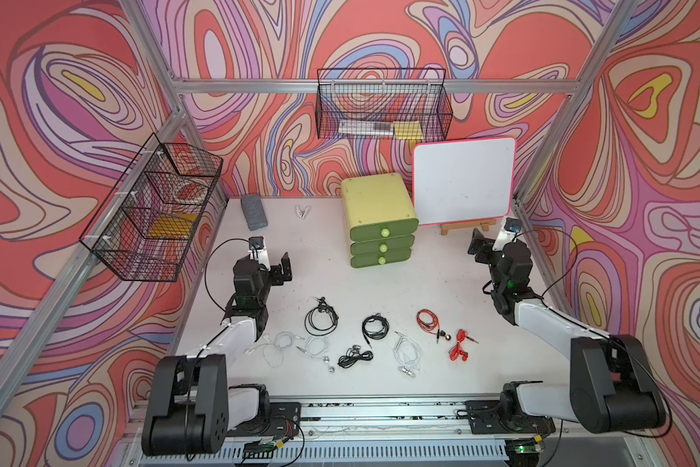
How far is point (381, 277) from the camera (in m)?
0.993
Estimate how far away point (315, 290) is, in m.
0.979
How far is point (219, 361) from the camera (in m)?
0.445
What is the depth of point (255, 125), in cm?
102.4
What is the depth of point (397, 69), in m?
0.900
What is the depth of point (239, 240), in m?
0.725
